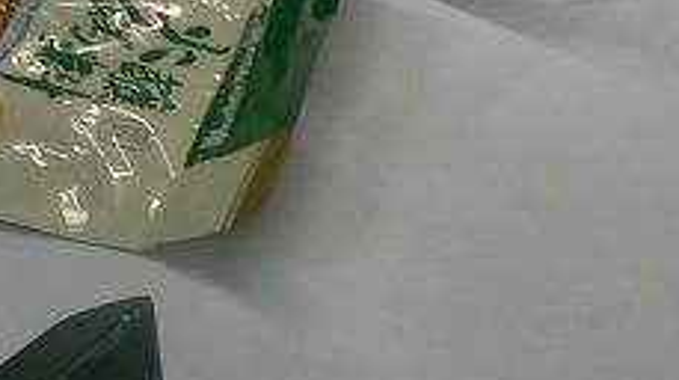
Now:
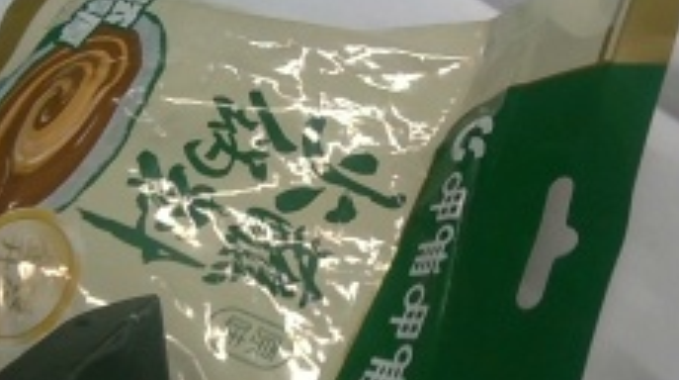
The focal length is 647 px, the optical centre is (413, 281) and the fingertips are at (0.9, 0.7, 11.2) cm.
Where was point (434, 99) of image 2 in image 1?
out of view
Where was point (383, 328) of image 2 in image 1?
[217, 114]
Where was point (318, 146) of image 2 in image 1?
[167, 23]
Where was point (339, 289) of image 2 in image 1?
[188, 101]
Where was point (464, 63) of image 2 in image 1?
out of view
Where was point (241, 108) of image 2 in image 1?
[110, 3]
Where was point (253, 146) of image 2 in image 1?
[121, 26]
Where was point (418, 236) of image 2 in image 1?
[237, 63]
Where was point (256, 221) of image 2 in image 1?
[127, 69]
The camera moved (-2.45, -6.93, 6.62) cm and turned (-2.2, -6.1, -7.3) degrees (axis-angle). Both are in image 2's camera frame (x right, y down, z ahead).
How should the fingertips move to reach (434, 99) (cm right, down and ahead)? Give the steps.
In image 1: out of view, so can't triangulate
Estimated depth ≈ 15.0 cm
Right of the camera = (x - centre x) · depth / focal length = (434 - 413) · 15.0 / 647 = 0.5 cm
Down from the camera = (y - centre y) · depth / focal length = (99 - 281) · 15.0 / 647 = -4.2 cm
Offset = (right, down, depth) - fingertips = (0.5, -4.2, 15.0) - (0.9, 0.7, 11.2) = (-0.4, -4.9, 3.8) cm
Between the fingers? no
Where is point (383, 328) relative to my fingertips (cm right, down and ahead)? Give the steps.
In image 1: (217, 114)
Lens distortion: small
Corrected for the turn = (217, 114) rotated by (2.2, 6.1, 7.3) degrees = (312, 73)
Disparity in y = 73 - 328 = -255 px
Pixels from centre = 73 - 281 = -208 px
Depth = (focal length · move down - pixels from centre · move ahead) / disparity = (647 · (-6.93) - (-208) · 6.62) / (-255) = (-4483.71 - (-1376.96)) / (-255) = -3106.75 / (-255) = 12.2 cm
Right of the camera = (x - centre x) · depth / focal length = (383 - 413) · 12.2 / 647 = -0.6 cm
Down from the camera = (y - centre y) · depth / focal length = (328 - 281) · 12.2 / 647 = 0.9 cm
Offset = (right, down, depth) - fingertips = (-0.6, 0.9, 12.2) - (0.9, 0.7, 11.2) = (-1.5, 0.2, 1.0) cm
Between the fingers? maybe
